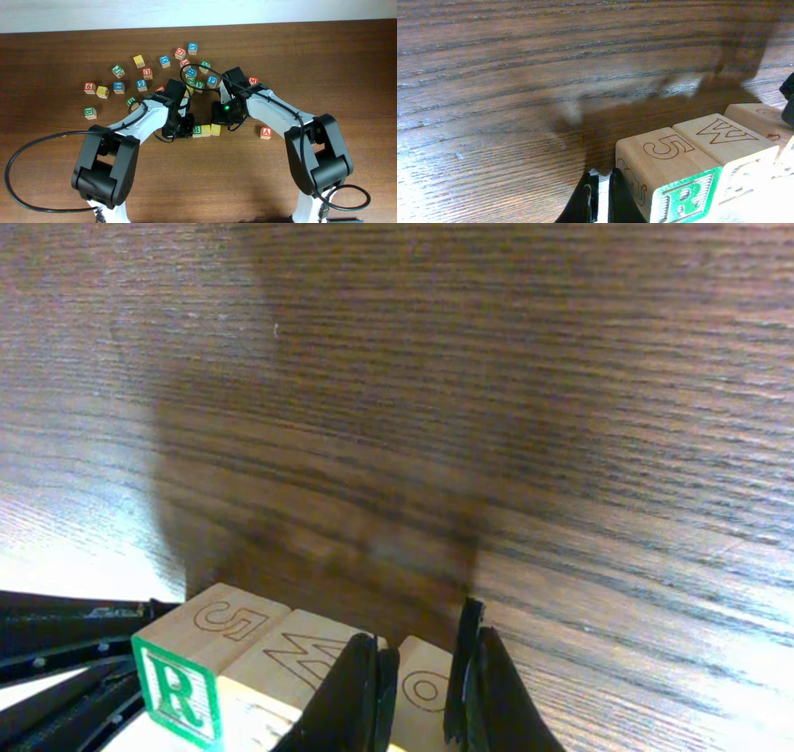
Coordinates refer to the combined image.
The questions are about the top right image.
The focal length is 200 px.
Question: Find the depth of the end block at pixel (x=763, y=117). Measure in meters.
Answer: 0.096 meters.

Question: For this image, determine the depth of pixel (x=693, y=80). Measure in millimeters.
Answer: 94 millimeters.

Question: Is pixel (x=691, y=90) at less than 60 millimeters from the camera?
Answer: No.

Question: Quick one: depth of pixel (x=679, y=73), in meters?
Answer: 0.090 meters.

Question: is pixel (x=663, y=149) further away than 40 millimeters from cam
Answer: Yes.

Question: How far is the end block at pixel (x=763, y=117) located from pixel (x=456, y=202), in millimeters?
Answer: 141 millimeters.

